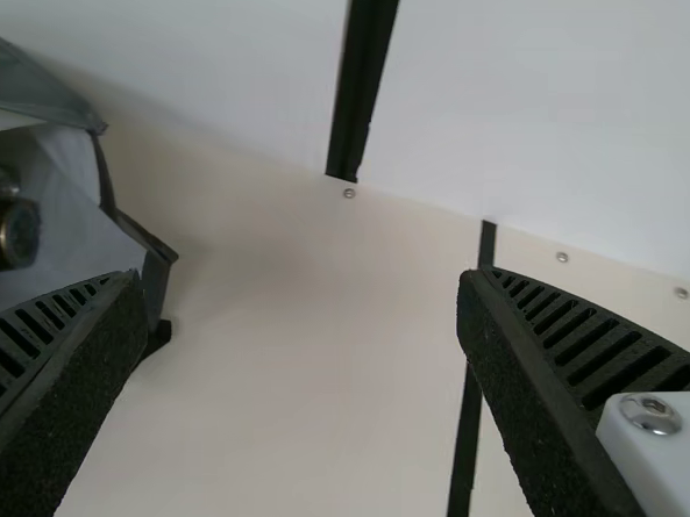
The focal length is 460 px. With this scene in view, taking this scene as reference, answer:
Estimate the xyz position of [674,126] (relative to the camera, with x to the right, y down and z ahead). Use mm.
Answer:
(283, -114, 393)

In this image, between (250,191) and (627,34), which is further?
(250,191)

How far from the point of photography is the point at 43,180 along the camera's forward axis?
45.0 centimetres

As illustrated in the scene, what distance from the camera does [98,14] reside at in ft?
1.469

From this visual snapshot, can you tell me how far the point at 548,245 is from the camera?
536 millimetres

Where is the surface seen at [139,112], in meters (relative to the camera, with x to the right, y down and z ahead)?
(-0.250, -0.178, 0.543)

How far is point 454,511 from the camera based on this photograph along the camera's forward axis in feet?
1.213

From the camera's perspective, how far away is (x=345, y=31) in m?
0.400

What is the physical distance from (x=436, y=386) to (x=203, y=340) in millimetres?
219

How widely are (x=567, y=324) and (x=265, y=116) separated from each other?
0.465 m

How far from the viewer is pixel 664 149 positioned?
0.413m

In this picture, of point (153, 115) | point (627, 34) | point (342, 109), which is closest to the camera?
point (627, 34)

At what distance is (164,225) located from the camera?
0.477 m

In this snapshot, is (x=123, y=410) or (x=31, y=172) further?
(x=31, y=172)

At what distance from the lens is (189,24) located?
43.3 centimetres

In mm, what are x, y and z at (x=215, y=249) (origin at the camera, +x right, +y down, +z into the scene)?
(-134, -10, 471)

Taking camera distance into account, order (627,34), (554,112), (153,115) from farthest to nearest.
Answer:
(153,115) → (554,112) → (627,34)

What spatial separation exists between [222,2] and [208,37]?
4.3cm

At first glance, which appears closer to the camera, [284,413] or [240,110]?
[284,413]

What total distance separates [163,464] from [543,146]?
1.441 ft

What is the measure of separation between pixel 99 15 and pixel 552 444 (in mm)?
545

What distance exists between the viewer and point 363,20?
387 millimetres

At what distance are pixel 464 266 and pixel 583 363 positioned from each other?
0.434 meters
